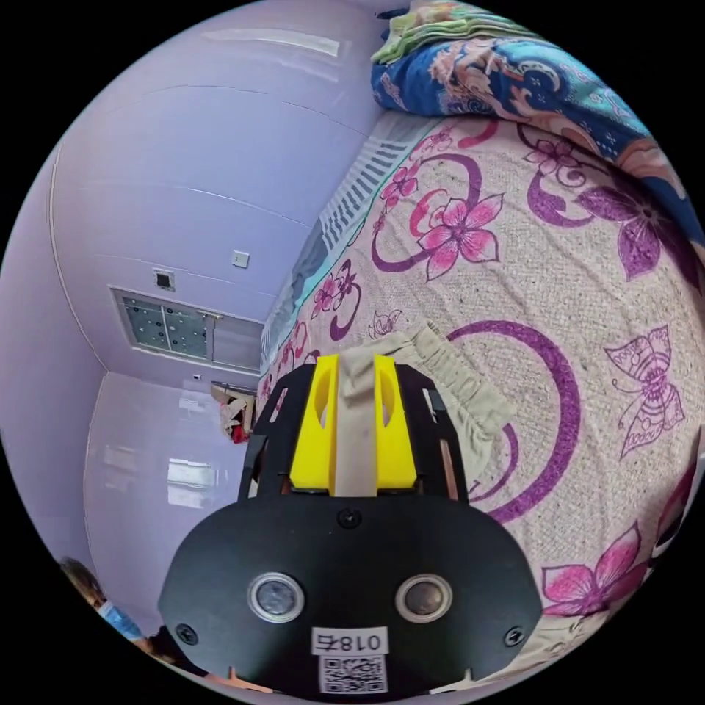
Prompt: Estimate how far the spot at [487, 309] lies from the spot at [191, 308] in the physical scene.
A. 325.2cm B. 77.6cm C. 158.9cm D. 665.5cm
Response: C.

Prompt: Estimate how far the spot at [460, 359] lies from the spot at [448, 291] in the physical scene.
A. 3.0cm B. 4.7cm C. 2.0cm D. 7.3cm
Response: D.

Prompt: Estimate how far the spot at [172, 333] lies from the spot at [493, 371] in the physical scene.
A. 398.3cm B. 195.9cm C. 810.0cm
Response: B.

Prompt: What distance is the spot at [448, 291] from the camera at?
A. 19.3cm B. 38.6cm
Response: A.

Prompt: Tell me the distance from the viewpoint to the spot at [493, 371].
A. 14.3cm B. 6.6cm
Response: A.

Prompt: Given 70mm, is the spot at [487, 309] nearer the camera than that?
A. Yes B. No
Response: B.

